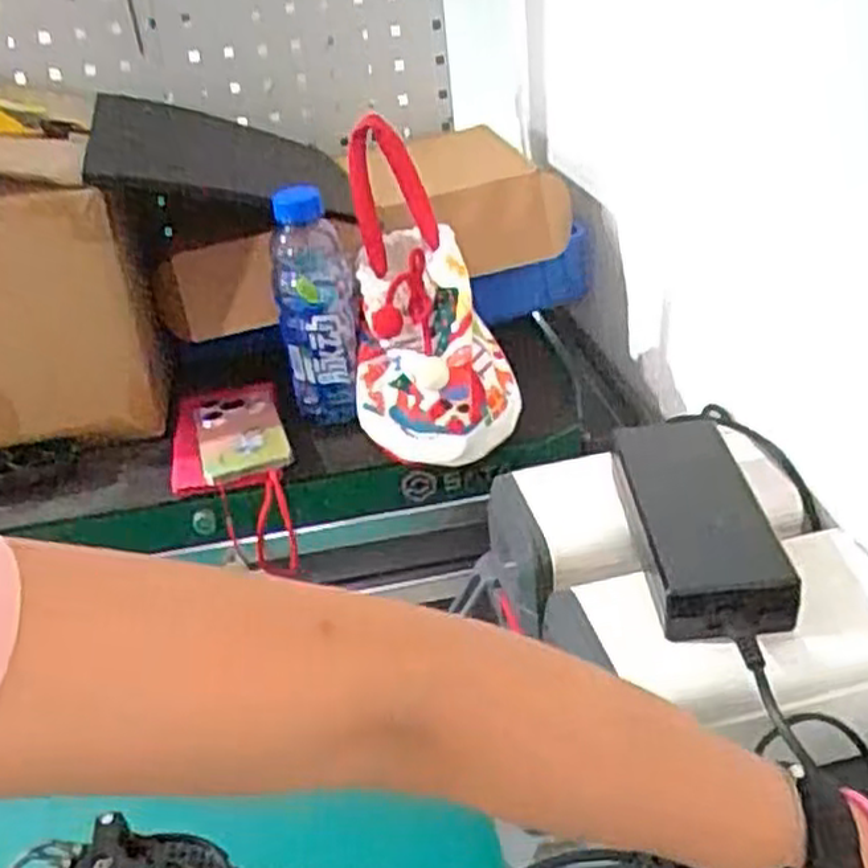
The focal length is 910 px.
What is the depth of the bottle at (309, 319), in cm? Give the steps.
Opposite edges: (303, 184), (328, 425)
Physical size ≈ 21.1 cm
Size in the image = sqrt((328 - 303)^2 + (425 - 184)^2) = 242 px
Depth = focal length * physical size / size in the image = 910 * 21.1 / 242 = 79.3 cm
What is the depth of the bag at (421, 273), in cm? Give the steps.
Opposite edges: (350, 133), (488, 455)
Physical size ≈ 29.6 cm
Size in the image = sqrt((488 - 350)^2 + (455 - 133)^2) = 350 px
Depth = focal length * physical size / size in the image = 910 * 29.6 / 350 = 77.0 cm
